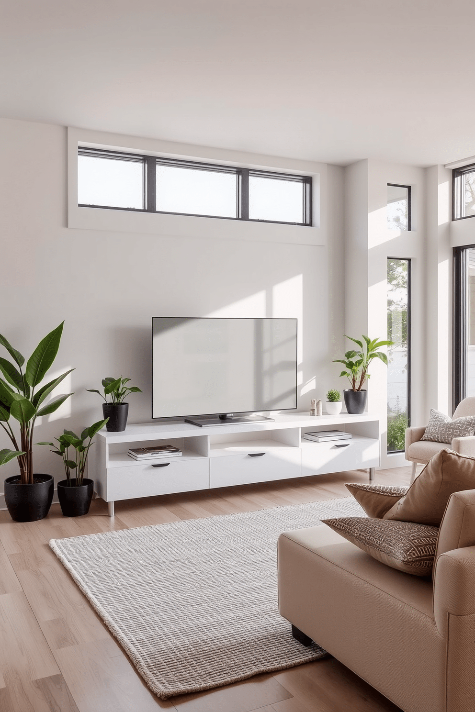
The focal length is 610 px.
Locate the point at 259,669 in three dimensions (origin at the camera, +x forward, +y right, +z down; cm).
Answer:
(223, 8, 115)

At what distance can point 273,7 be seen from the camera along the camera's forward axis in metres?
2.86

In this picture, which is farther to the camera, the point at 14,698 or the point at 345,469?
the point at 345,469

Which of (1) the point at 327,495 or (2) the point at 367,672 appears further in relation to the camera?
(1) the point at 327,495

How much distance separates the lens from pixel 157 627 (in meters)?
2.57

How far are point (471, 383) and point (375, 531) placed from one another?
159 inches

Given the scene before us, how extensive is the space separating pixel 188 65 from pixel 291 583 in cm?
283

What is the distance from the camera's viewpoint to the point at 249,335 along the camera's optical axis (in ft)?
16.6

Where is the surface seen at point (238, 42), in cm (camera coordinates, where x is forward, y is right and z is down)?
(319, 1, -165)

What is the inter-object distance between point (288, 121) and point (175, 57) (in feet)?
4.14

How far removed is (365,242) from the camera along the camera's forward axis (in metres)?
5.46

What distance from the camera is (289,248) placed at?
5457mm

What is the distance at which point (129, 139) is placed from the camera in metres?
4.76

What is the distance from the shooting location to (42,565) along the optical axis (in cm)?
330

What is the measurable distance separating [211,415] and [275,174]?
2254mm

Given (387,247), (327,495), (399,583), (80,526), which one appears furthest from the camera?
(387,247)

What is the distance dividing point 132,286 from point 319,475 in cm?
233

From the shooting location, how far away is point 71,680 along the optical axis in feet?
7.14

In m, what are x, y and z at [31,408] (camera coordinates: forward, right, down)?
(3.91, -1.33, 0.34)

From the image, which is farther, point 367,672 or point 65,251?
point 65,251

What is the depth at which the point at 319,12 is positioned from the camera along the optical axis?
2896 millimetres

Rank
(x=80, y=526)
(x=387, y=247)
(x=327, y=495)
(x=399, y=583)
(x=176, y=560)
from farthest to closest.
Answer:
(x=387, y=247), (x=327, y=495), (x=80, y=526), (x=176, y=560), (x=399, y=583)

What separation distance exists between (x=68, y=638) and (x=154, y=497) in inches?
88.2
